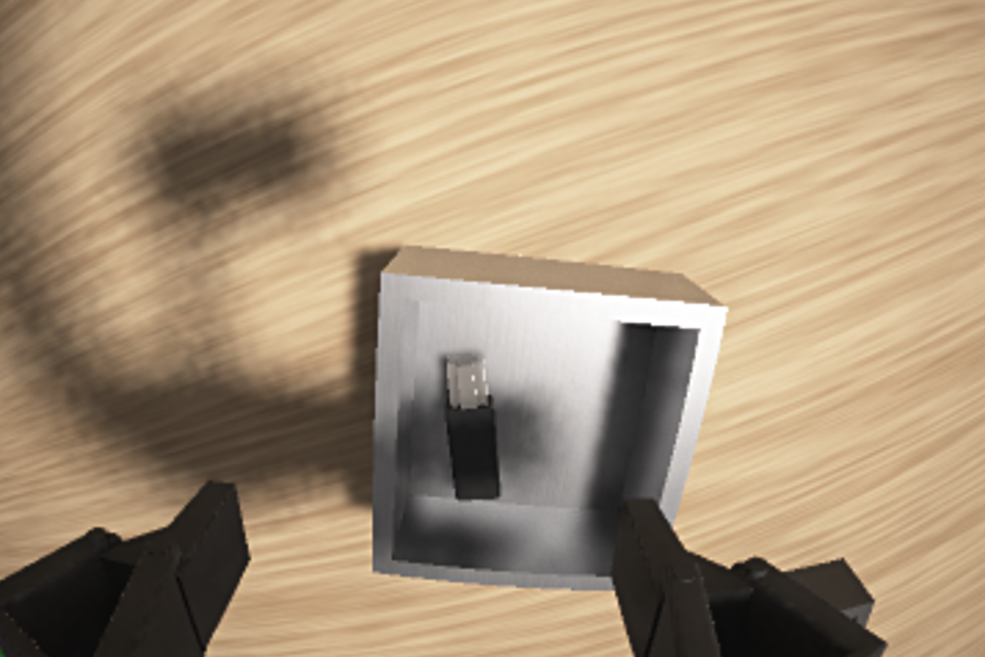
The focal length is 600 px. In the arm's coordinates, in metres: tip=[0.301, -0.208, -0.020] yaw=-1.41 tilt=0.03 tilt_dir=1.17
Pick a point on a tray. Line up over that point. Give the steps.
Tray: at (553, 412)
Spot straight below the gripper: (446, 420)
Error right in the image ≈ 0.036 m
Error up in the image ≈ -0.002 m
Image right, in the arm's axes = (cos(yaw), sin(yaw)) = (cos(-1.41), sin(-1.41)) = (0.160, -0.987)
Image up, in the arm's axes = (-sin(yaw), cos(yaw)) = (0.987, 0.160)
Move = error right · image right + error up · image up = 0.036 · (0.160, -0.987) + (-0.002) · (0.987, 0.160) = (0.004, -0.036) m
New position = tip + move = (0.301, -0.208) + (0.004, -0.036) = (0.305, -0.244) m
Length of the move = √(0.004² + (-0.036)²) = 0.036 m
Lined up before moving (within 0.02 m)? 0.036 ≥ 0.02, so no
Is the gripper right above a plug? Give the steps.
Plug: at (473, 429)
Spot straight below the gripper: (446, 420)
Error right in the image ≈ 0.009 m
Error up in the image ≈ -0.002 m
Image right, in the arm's axes = (cos(yaw), sin(yaw)) = (cos(-1.41), sin(-1.41)) = (0.160, -0.987)
Image up, in the arm's axes = (-sin(yaw), cos(yaw)) = (0.987, 0.160)
Move = error right · image right + error up · image up = 0.009 · (0.160, -0.987) + (-0.002) · (0.987, 0.160) = (-0.001, -0.009) m
New position = tip + move = (0.301, -0.208) + (-0.001, -0.009) = (0.300, -0.217) m
Length of the move = √((-0.001)² + (-0.009)²) = 0.009 m
Lined up (within 0.02 m)? 0.009 < 0.02, so yes
